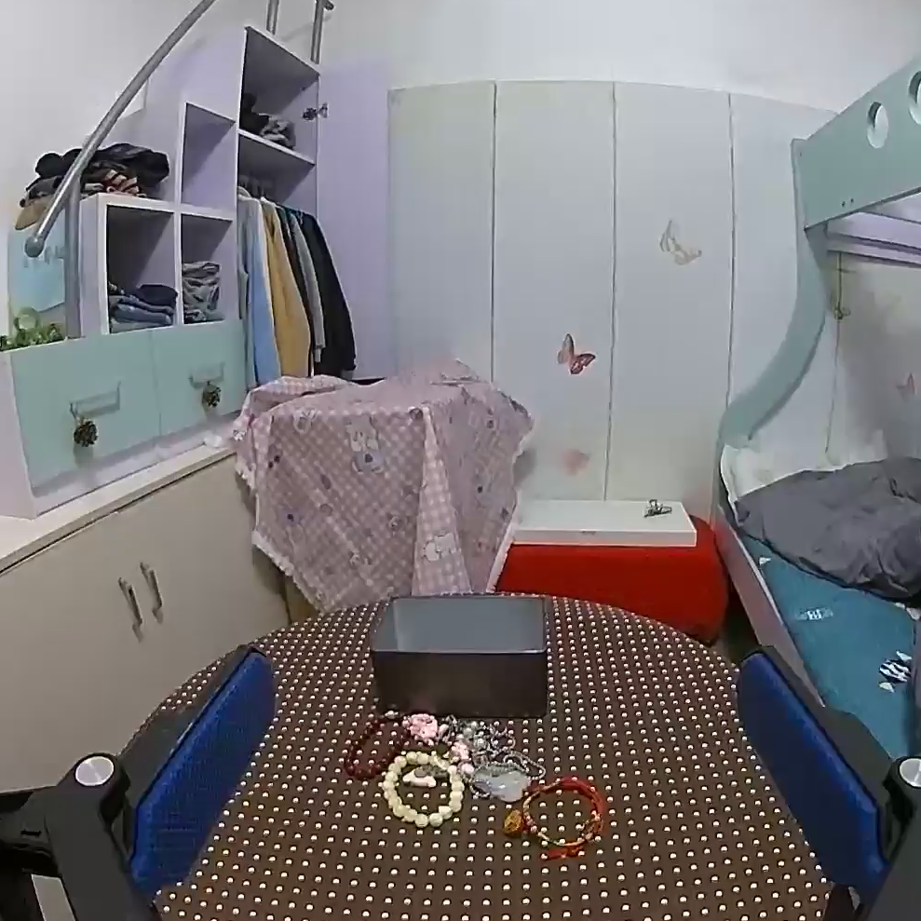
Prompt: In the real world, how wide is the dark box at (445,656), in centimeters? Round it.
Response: 14cm

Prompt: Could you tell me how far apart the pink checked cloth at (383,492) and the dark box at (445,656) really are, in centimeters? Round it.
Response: 88cm

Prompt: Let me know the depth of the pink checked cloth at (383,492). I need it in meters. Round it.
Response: 1.28m

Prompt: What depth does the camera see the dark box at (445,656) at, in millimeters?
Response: 440mm

